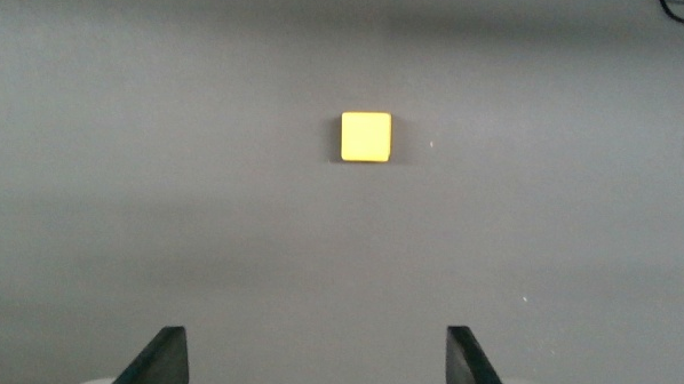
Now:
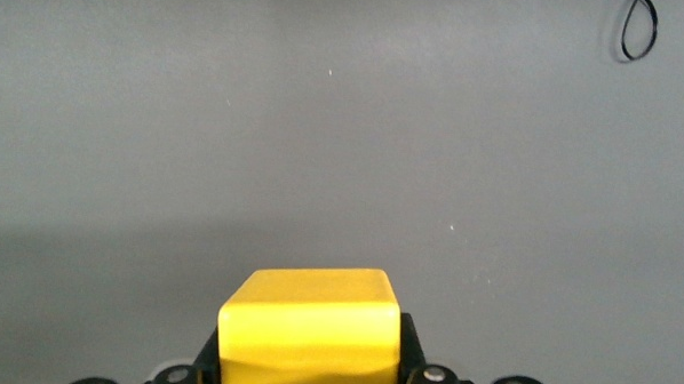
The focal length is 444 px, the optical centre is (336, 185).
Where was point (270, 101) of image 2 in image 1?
[369, 164]
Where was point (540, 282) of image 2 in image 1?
[602, 357]
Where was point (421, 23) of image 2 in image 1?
[522, 106]
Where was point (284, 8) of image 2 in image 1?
[394, 78]
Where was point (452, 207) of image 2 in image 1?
[528, 279]
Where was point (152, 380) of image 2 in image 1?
on the gripper
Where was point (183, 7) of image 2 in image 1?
[297, 67]
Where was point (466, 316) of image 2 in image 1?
[527, 382]
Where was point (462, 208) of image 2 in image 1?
[538, 281]
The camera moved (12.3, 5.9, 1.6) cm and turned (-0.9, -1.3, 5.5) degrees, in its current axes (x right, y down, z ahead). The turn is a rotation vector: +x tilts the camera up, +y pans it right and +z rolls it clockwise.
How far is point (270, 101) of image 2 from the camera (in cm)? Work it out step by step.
In image 1: (369, 164)
Lens distortion: small
With the camera's turn undone = (369, 164) rotated by (0.9, 1.3, -5.5) degrees = (377, 153)
Parallax in x = 377 - 270 = 107 px
Pixels from centre = 377 - 336 = 41 px
Depth = (focal length * move right - pixels from centre * move ahead) / parallax = (444 * 12.3 - 41 * 1.6) / 107 = (5461.2 - 65.6) / 107 = 5395.6 / 107 = 50.4 cm
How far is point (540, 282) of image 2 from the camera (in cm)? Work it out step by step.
In image 1: (602, 357)
Lens distortion: small
With the camera's turn undone = (602, 357) rotated by (0.9, 1.3, -5.5) degrees = (630, 325)
Parallax in x = 630 - 540 = 90 px
Pixels from centre = 630 - 336 = 294 px
Depth = (focal length * move right - pixels from centre * move ahead) / parallax = (444 * 12.3 - 294 * 1.6) / 90 = (5461.2 - 470.4) / 90 = 4990.8 / 90 = 55.5 cm
